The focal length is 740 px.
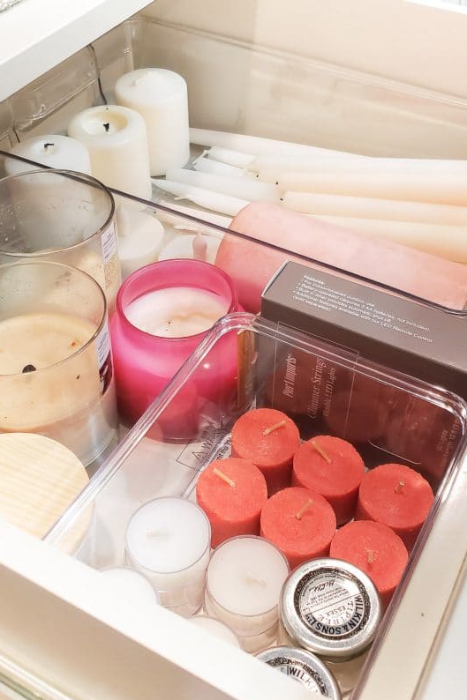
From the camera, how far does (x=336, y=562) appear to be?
0.49 metres

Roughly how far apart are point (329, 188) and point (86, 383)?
0.34 meters

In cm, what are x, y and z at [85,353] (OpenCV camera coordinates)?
(-11, 0, 54)

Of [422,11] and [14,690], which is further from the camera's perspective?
[422,11]

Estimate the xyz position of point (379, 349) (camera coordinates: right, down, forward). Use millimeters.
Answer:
(108, 0, 548)

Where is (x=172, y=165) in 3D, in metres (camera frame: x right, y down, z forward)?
(-0.07, -0.21, 0.83)

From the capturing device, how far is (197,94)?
0.89 meters

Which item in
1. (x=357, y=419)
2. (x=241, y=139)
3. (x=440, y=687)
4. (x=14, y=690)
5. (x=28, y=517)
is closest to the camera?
(x=440, y=687)

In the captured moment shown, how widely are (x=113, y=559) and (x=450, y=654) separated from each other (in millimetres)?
319

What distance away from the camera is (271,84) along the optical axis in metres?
0.83

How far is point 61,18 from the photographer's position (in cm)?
50

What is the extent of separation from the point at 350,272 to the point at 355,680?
0.31 metres

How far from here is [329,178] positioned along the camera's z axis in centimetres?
76

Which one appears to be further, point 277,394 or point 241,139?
point 241,139

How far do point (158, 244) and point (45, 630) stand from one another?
0.43m

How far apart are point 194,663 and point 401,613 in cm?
9

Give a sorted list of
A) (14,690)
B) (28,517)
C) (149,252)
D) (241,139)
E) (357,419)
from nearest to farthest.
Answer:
(14,690), (28,517), (357,419), (149,252), (241,139)

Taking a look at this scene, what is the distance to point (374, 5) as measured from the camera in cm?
74

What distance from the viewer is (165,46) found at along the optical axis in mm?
864

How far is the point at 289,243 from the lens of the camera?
670 mm

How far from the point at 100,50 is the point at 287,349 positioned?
462 millimetres

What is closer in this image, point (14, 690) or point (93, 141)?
point (14, 690)

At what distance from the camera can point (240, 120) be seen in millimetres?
873
